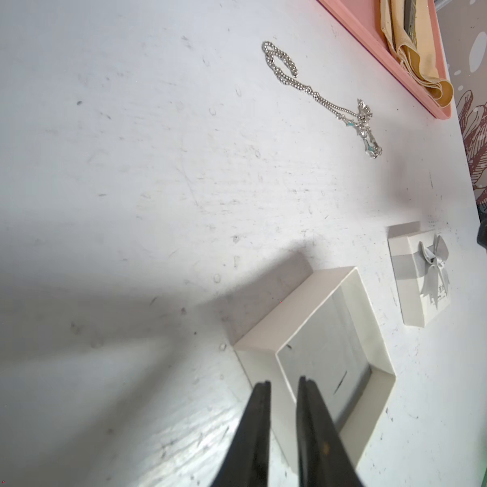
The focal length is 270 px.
(1) Relative to the hand, does the white jewelry box at x=419, y=272 fall on the left or right?
Solution: Right
(2) How far should I advance the hand so its fingertips are level with the white jewelry box at x=419, y=272?
Solution: Around 0.137 m
